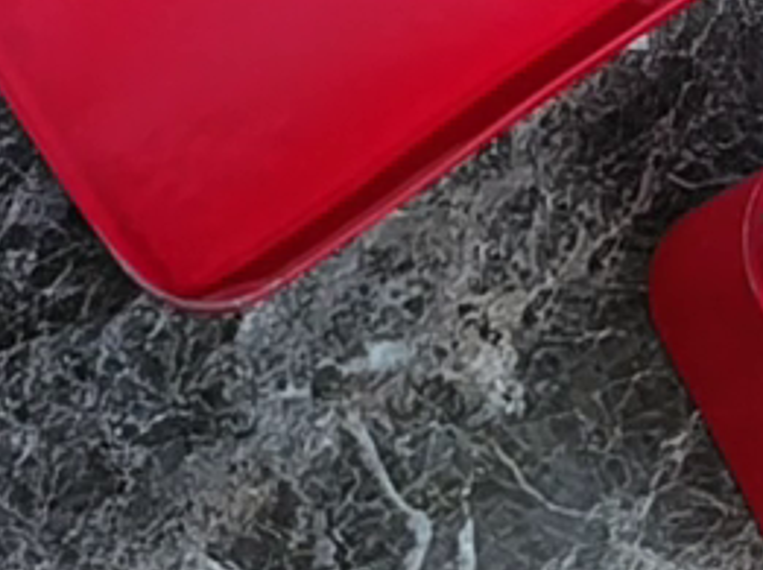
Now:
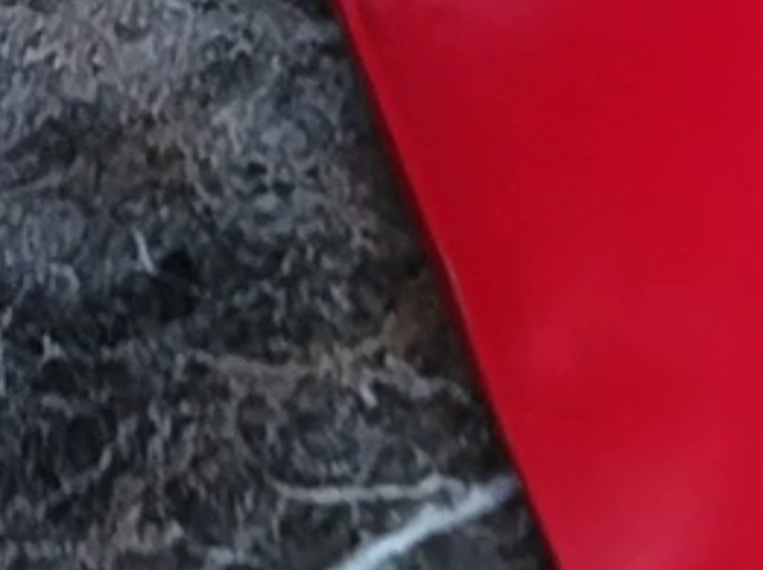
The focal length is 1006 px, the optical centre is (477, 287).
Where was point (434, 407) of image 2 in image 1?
out of view
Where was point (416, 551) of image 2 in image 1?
out of view
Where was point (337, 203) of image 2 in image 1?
out of view
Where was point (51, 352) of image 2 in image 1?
out of view
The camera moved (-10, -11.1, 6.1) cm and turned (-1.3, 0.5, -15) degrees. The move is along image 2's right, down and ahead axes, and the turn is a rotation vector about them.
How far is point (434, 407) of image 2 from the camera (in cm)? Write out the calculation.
In image 1: out of view, so can't triangulate
Depth by eye ≈ 14.1 cm
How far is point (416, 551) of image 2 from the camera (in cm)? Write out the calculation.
In image 1: out of view, so can't triangulate
Depth by eye ≈ 13.9 cm
